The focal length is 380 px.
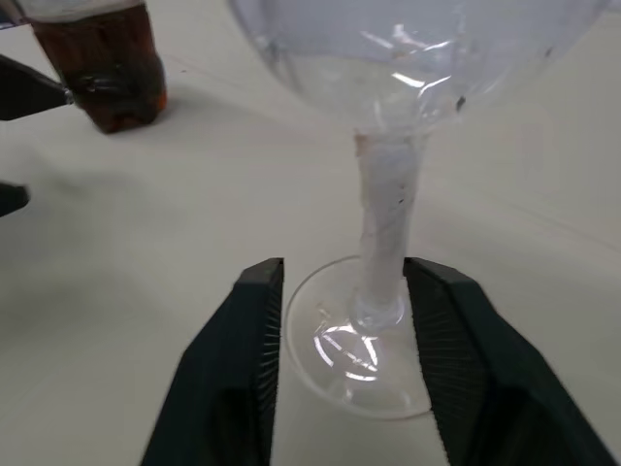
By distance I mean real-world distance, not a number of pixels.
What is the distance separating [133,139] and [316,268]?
196 millimetres

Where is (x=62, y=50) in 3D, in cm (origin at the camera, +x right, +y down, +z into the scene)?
(-14.9, -11.2, 23.2)

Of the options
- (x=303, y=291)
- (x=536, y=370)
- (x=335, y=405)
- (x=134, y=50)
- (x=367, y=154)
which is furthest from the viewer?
(x=134, y=50)

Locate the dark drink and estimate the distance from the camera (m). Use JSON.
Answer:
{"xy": [103, 72], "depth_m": 0.250}

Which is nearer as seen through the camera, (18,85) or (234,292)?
(234,292)

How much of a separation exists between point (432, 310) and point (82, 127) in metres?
0.318

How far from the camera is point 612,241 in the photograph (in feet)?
0.602

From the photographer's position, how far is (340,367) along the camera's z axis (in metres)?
0.141

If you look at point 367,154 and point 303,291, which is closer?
point 367,154

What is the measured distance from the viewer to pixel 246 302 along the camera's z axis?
0.234 feet

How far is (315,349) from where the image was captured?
0.148 m

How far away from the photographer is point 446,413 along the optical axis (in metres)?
0.071

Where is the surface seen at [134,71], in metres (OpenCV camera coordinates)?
(-0.117, -0.111, 0.259)

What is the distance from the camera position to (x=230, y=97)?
0.320 m

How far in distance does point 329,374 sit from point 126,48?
239 mm

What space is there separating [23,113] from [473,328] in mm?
215

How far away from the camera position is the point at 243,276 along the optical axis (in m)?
0.081

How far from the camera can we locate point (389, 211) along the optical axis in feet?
0.307
